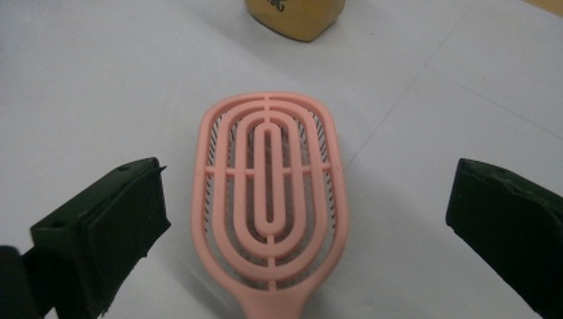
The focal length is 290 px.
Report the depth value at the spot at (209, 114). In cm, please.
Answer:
15.9 cm.
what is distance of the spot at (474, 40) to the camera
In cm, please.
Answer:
25.1 cm.
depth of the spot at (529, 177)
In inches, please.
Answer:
7.4 in.
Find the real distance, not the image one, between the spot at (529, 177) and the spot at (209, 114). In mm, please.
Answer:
208 mm.
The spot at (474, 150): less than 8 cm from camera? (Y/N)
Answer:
N.
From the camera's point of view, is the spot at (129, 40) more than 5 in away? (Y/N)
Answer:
Y.
